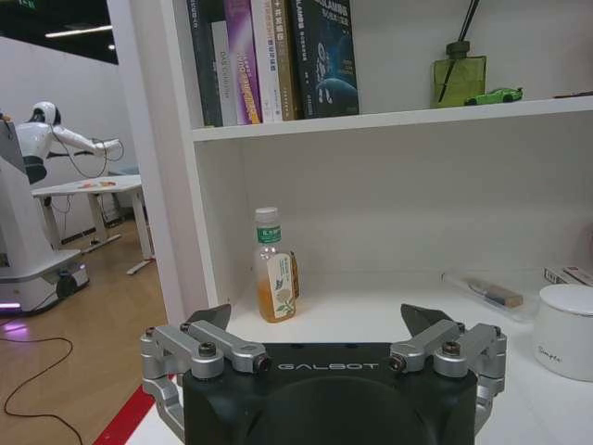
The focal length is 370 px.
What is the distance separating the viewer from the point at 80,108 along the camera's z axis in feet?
14.358

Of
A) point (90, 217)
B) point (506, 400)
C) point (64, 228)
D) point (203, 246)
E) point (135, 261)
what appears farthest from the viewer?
point (90, 217)

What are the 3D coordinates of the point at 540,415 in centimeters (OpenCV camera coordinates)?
(26.7, 21.0, 39.8)

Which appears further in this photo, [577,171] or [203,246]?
[577,171]

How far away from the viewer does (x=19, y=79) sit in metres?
3.653

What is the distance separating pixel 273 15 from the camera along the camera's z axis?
532 mm

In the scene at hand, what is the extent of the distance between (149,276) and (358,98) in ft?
8.737

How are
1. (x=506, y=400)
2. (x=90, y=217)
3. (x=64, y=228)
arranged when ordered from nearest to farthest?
(x=506, y=400) < (x=64, y=228) < (x=90, y=217)

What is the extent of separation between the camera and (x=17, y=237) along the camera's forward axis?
7.572ft

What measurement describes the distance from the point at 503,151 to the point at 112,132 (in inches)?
198.03

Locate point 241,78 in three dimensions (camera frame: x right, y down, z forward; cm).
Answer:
(-9.3, -24.0, 58.6)

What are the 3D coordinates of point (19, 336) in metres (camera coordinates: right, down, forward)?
(-1.675, 0.659, 2.157)

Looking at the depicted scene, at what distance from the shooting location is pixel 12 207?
7.427 feet

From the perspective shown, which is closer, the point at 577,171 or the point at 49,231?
the point at 577,171

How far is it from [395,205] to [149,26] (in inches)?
25.17

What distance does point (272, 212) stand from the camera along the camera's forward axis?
1.580ft

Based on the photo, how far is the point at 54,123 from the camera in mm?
2710

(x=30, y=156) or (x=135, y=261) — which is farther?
(x=135, y=261)

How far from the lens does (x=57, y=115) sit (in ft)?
8.781

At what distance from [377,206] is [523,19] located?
0.423 m

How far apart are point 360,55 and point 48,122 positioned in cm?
286.6

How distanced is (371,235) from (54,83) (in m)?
4.649

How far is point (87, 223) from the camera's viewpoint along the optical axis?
14.316 feet
